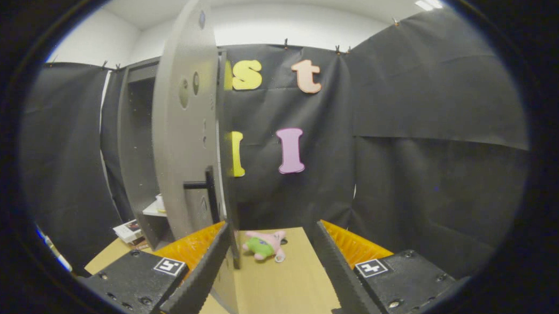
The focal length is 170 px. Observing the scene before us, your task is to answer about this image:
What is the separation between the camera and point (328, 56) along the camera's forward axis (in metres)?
0.955

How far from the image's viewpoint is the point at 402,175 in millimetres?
718

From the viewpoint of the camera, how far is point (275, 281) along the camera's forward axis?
51.0cm

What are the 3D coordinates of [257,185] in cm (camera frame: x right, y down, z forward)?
(-13.0, 19.6, 101.0)

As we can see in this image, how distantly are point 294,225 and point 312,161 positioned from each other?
0.528 meters

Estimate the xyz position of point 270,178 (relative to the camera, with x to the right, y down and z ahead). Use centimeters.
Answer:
(-5.3, 14.4, 101.7)

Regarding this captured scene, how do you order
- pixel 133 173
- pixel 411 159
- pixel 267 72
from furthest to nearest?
pixel 267 72 > pixel 411 159 > pixel 133 173

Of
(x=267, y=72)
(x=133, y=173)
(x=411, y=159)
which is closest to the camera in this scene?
(x=133, y=173)

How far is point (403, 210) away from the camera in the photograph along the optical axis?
0.694 metres

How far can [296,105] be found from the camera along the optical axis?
3.227 ft

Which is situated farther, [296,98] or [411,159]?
[296,98]

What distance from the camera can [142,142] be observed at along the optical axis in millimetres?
522

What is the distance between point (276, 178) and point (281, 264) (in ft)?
1.852

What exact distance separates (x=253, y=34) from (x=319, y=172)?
1.212m

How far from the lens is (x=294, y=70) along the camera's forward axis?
3.101 ft

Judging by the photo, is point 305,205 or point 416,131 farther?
point 305,205

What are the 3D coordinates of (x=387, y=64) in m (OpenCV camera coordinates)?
(0.598, -0.579, 0.661)

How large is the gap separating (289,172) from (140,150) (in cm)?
80.3

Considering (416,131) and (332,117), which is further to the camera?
(332,117)

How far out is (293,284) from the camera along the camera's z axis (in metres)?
0.484

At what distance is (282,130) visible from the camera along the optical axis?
990 millimetres

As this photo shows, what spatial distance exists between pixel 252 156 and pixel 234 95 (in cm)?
42.2

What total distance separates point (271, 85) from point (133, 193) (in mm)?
948
